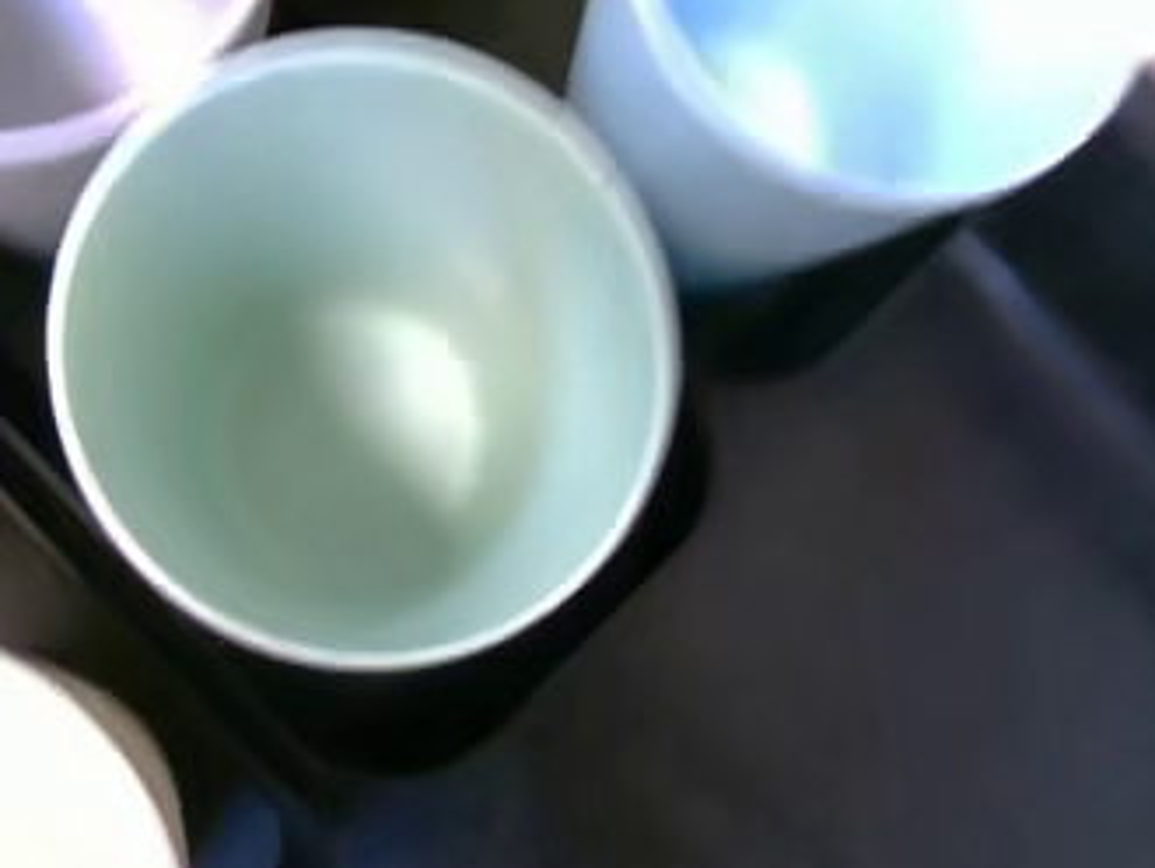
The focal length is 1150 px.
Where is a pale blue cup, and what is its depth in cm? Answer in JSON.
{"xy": [365, 348], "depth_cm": 20.9}
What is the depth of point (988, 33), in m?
0.163
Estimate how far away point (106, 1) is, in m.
0.213
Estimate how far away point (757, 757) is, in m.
0.227
